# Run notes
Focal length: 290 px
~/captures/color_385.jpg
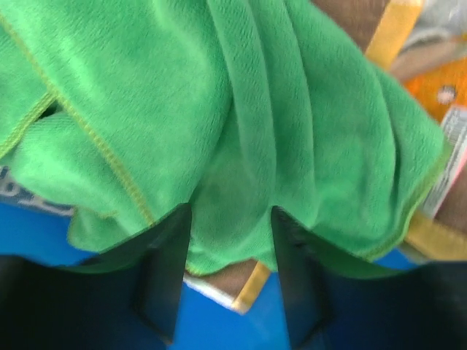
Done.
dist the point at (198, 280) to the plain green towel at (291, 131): 13.3 centimeters
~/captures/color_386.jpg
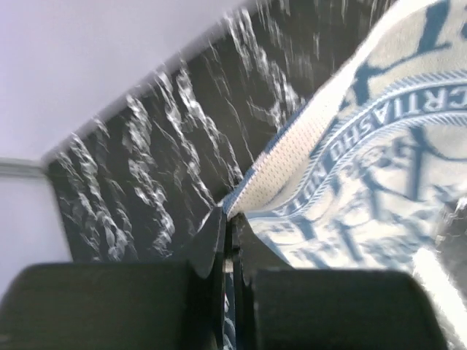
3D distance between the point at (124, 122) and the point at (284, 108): 30.7 centimeters
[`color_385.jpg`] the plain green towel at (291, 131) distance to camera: 13.6 centimeters
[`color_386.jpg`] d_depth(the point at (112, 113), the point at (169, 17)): 11.7 centimeters
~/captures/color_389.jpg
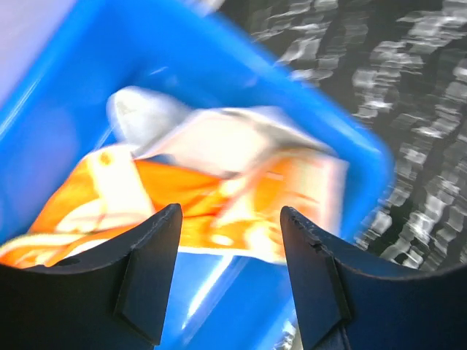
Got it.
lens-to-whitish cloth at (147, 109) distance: 32.7 centimeters
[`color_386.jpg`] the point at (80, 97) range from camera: 51.5 centimeters
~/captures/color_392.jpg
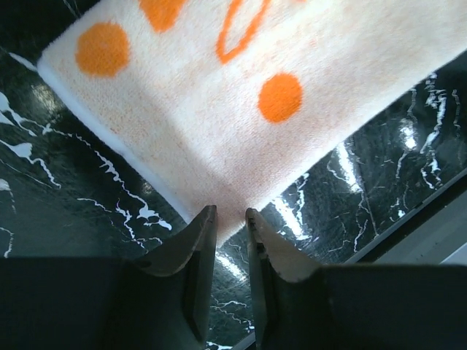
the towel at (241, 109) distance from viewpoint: 15.1 centimeters
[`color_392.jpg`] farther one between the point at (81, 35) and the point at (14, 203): The point at (14, 203)
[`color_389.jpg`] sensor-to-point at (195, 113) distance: 26.9 centimeters
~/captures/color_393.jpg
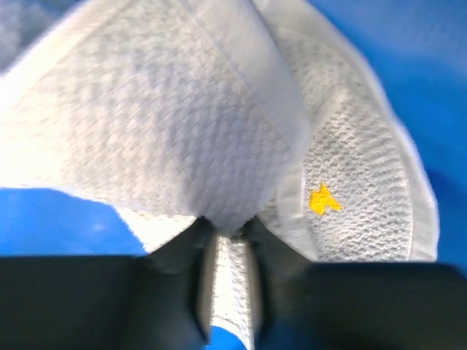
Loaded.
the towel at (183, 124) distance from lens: 12.1 centimeters
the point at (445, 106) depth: 14.8 centimeters
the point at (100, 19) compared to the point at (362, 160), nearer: The point at (100, 19)
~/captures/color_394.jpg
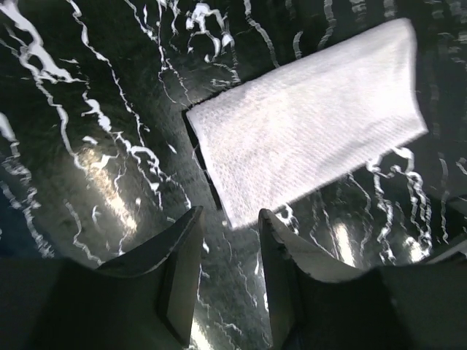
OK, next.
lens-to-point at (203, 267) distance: 30.8 centimeters
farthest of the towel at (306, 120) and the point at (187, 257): The towel at (306, 120)
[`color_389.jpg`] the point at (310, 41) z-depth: 38.3 centimeters
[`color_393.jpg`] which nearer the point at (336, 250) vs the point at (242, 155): The point at (242, 155)
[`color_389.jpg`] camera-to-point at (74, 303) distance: 5.5 centimeters
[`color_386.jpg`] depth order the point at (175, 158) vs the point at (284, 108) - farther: The point at (175, 158)
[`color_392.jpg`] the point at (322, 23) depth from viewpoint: 14.6 centimeters
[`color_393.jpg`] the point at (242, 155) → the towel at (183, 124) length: 2.9 centimeters
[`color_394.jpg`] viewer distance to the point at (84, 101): 23.1 centimeters
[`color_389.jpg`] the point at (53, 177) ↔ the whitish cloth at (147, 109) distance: 13.7 centimeters
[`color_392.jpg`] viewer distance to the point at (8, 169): 13.2 centimeters
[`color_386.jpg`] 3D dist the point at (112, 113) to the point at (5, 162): 24.9 centimeters
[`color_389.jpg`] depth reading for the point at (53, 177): 33.2 centimeters
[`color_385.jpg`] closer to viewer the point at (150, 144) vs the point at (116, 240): The point at (150, 144)
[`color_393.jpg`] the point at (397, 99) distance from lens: 14.7 centimeters
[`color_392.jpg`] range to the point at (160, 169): 15.0 centimeters
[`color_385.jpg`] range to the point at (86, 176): 15.4 centimeters
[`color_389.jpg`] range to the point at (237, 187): 31.4 centimeters
